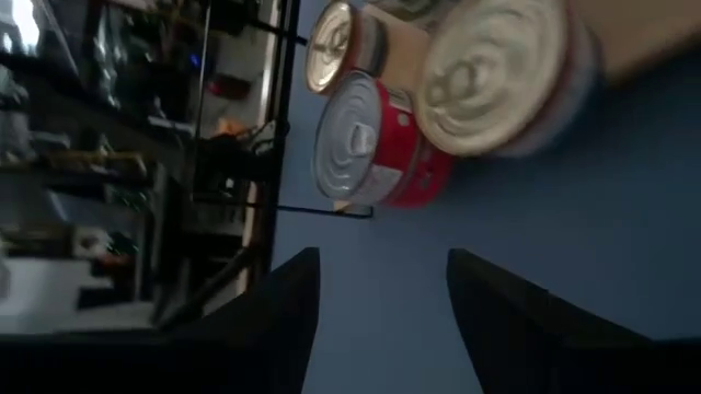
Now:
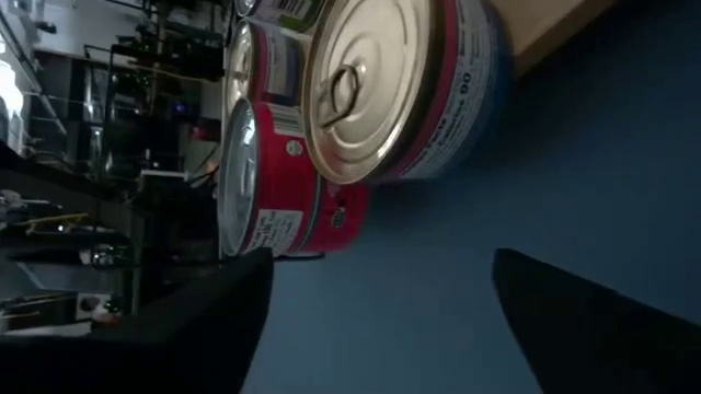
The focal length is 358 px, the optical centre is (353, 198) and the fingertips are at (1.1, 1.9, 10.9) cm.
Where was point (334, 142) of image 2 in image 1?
[444, 119]
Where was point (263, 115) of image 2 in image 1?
[382, 89]
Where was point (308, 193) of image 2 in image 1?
[409, 157]
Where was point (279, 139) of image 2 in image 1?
[393, 111]
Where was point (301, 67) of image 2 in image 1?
[386, 49]
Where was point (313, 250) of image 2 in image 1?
[396, 205]
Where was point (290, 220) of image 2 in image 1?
[391, 177]
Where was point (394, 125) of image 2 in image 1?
[509, 114]
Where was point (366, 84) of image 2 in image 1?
[484, 79]
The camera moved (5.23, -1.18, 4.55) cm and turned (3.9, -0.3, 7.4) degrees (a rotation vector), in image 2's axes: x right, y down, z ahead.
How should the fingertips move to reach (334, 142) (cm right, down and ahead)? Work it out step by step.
Match in image 1: (444, 119)
Lens distortion: small
With the camera's turn undone = (444, 119) rotated by (-3.9, 0.3, -7.4) degrees = (435, 133)
Parallax in x = 435 − 334 = 101 px
Pixels from centre = 435 − 353 = 82 px
Depth = (focal length × move right − pixels from centre × move ahead) / parallax = (358 × 5.23 − 82 × 4.55) / 101 = (1872.34 − 373.1) / 101 = 1499.24 / 101 = 14.8 cm
Right of the camera = (x − centre x) × depth / focal length = (334 − 353) × 14.8 / 358 = -0.8 cm
Down from the camera = (y − centre y) × depth / focal length = (142 − 198) × 14.8 / 358 = -2.3 cm
From the fingertips = (right, down, depth) − fingertips = (-0.8, -2.3, 14.8) − (1.1, 1.9, 10.9) = (-1.9, -4.2, 3.9) cm
Between the fingers? no
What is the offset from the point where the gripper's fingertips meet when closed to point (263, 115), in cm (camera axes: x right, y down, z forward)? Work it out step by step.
Match in image 1: (382, 89)
Lens distortion: small
With the camera's turn undone = (382, 89) rotated by (-3.9, 0.3, -7.4) degrees = (371, 112)
Parallax in x = 371 − 263 = 108 px
Pixels from centre = 371 − 353 = 18 px
Depth = (focal length × move right − pixels from centre × move ahead) / parallax = (358 × 5.23 − 18 × 4.55) / 108 = (1872.34 − 81.9) / 108 = 1790.44 / 108 = 16.6 cm
Right of the camera = (x − centre x) × depth / focal length = (263 − 353) × 16.6 / 358 = -4.2 cm
Down from the camera = (y − centre y) × depth / focal length = (115 − 198) × 16.6 / 358 = -3.8 cm
From the fingertips = (right, down, depth) − fingertips = (-4.2, -3.8, 16.6) − (1.1, 1.9, 10.9) = (-5.3, -5.7, 5.7) cm
Between the fingers? no
